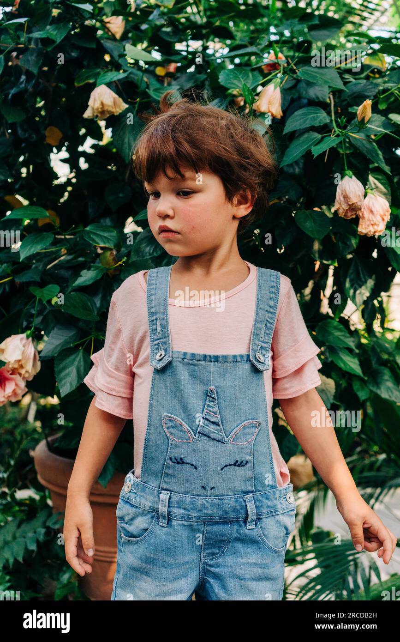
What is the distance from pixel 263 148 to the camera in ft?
3.68

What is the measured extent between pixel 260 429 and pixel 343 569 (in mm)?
960

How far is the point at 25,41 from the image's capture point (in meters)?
1.40

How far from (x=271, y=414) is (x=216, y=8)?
3.40ft

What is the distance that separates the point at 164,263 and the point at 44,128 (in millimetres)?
551

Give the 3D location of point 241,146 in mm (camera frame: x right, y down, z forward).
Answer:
(74, -311, 1060)

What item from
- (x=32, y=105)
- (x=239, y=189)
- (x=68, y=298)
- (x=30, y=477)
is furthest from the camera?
(x=30, y=477)

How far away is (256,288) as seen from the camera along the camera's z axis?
1.07 metres

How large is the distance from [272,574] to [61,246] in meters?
0.85

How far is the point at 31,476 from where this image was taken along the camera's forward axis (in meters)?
2.39

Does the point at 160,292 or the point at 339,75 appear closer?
the point at 160,292

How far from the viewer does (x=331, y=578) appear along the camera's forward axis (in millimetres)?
1724

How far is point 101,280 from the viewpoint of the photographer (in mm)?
1356

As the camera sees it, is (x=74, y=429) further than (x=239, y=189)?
Yes

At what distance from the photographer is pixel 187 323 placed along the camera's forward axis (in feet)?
3.37

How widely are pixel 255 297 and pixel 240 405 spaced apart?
0.64 ft

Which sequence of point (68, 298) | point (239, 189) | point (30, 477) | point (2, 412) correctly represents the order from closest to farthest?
point (239, 189) < point (68, 298) < point (30, 477) < point (2, 412)

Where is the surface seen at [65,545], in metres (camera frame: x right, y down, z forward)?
(-0.24, 0.40, 1.06)

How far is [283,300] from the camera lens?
42.6 inches

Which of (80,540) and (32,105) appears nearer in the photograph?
(80,540)

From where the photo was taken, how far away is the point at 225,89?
1373 mm

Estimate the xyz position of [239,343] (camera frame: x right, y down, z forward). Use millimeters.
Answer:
(68, 39, 1025)
